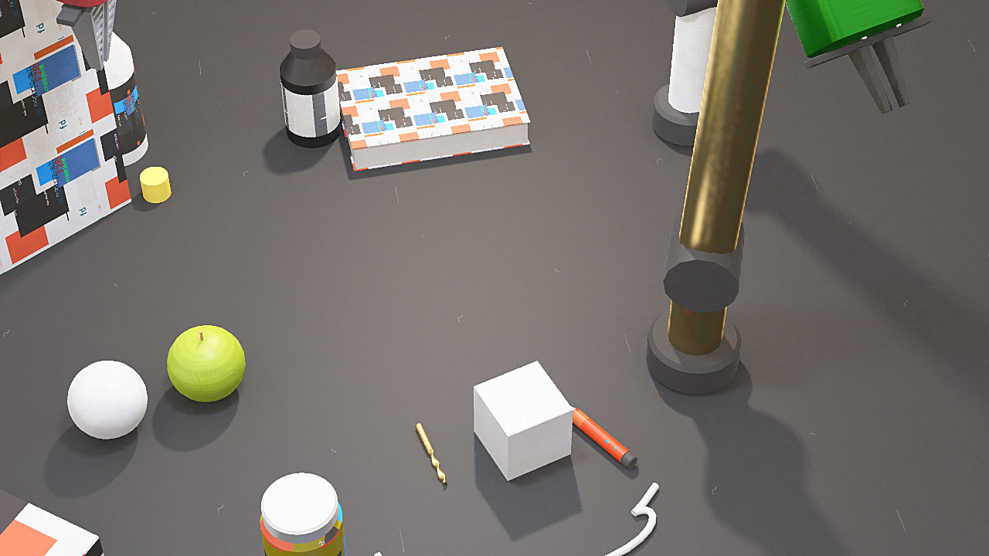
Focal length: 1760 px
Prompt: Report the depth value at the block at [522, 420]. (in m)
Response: 1.45

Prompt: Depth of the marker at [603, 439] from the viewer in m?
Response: 1.50

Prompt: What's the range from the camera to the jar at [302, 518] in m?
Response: 1.27

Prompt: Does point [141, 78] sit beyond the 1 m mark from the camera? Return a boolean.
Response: True

